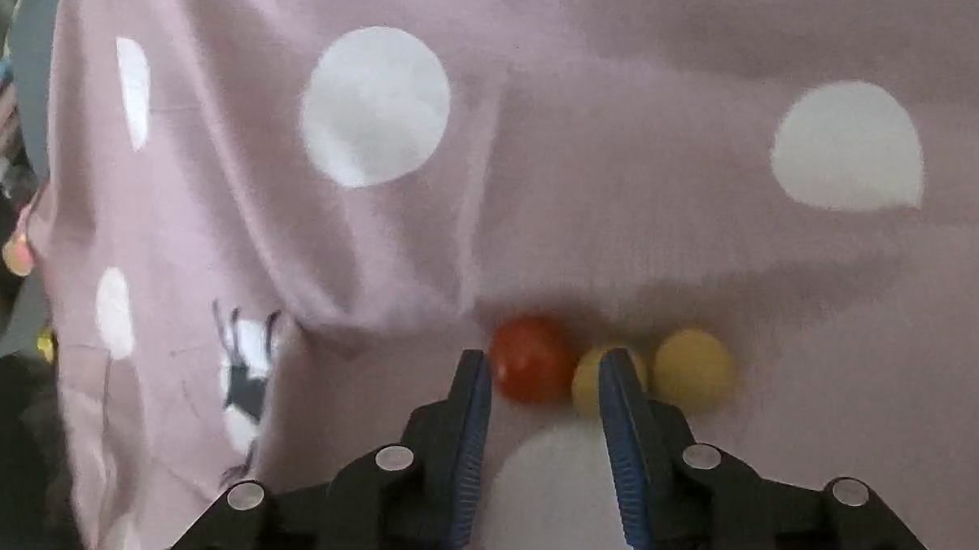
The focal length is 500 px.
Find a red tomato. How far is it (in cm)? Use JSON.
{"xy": [534, 357], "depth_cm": 16.1}
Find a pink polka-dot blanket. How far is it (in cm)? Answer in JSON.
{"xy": [778, 12], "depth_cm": 15.2}
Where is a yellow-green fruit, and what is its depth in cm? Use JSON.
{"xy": [697, 375], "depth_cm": 14.6}
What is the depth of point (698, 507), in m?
0.072
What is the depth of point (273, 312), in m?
0.205
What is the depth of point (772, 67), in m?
0.172
